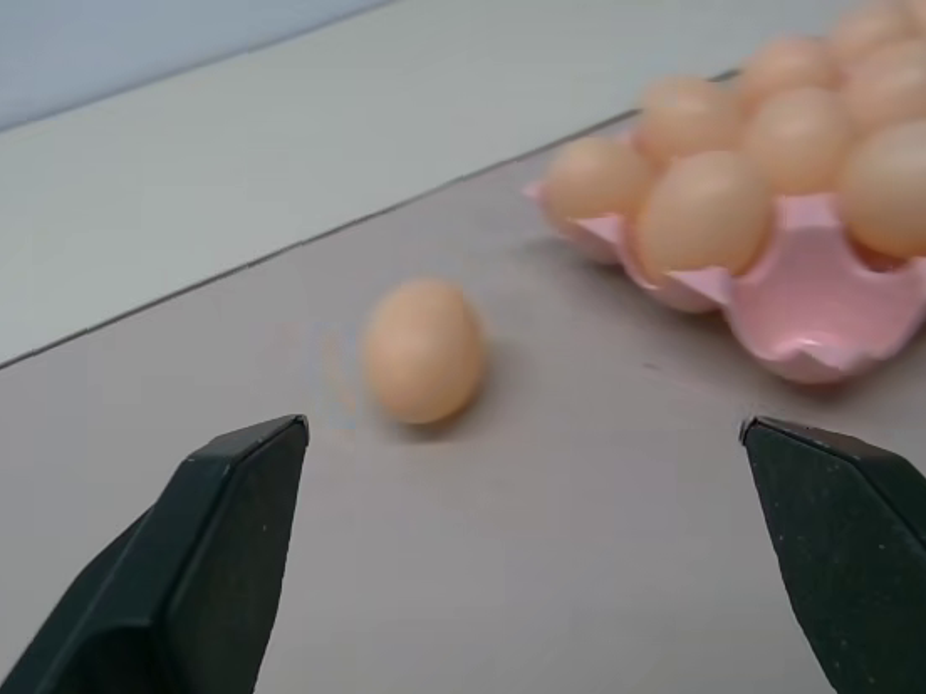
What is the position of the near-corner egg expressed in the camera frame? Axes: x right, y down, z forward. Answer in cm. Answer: (7.1, -5.5, 19.1)
